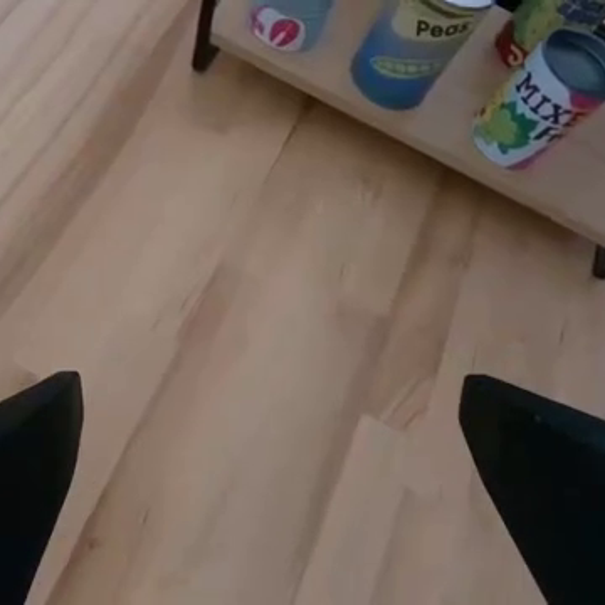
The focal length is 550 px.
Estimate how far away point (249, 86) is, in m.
0.48
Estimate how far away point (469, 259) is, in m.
0.46
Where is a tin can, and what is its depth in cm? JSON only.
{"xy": [567, 78], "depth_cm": 37.1}
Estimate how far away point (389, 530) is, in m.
0.37
